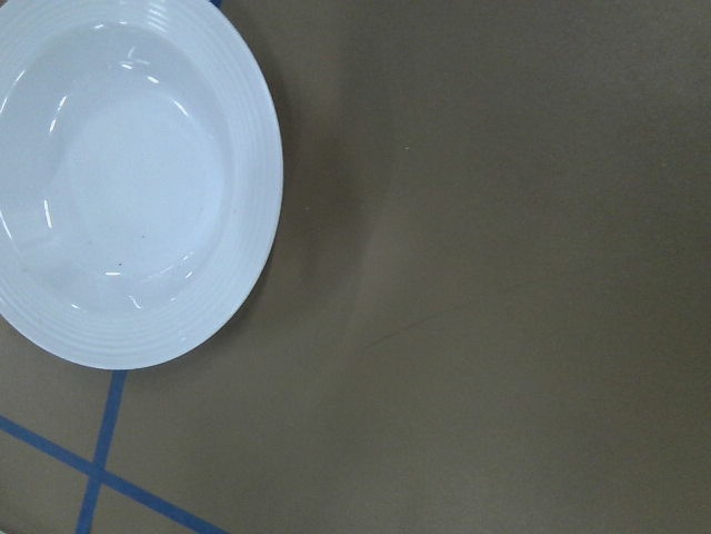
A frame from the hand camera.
Subtracting the depth of point <706, 111> from that of point <168, 60> gives 0.046 meters.
The direct distance between point <108, 458> and point <282, 63> works out to 0.278 meters.
From the viewpoint of this photo, point <296, 441> is 0.306 meters away.
The camera sees point <282, 63> at a depth of 0.288 meters.
